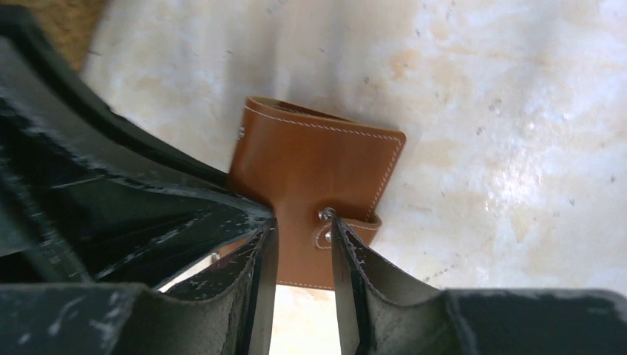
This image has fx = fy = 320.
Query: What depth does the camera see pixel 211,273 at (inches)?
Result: around 3.3 in
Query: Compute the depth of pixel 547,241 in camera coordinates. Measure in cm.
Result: around 15.8 cm
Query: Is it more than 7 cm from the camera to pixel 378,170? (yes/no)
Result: yes
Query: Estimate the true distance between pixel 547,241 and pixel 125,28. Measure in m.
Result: around 0.269 m
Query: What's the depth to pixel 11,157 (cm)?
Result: around 7.7 cm
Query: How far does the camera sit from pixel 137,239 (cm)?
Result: around 12.3 cm
